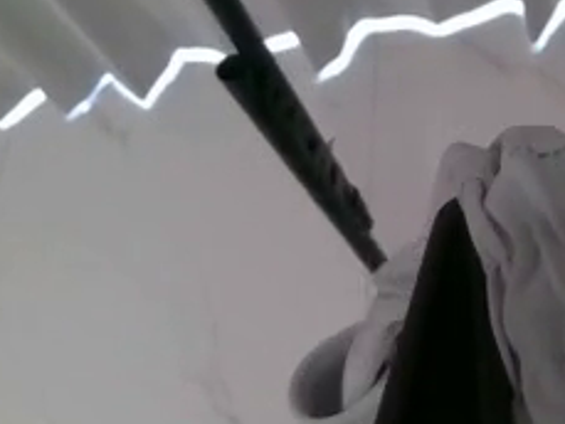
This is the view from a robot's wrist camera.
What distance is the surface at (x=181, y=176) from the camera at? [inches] Somewhere near 61 in.
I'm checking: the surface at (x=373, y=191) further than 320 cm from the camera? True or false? false
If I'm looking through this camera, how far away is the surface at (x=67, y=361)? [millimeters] That's 1447 mm.
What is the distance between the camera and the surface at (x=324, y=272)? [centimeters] It's roughly 134 cm from the lens.
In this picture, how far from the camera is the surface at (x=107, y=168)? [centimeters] I'd say 162 cm.
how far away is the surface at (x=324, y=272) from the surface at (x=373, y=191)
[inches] Around 7 in.
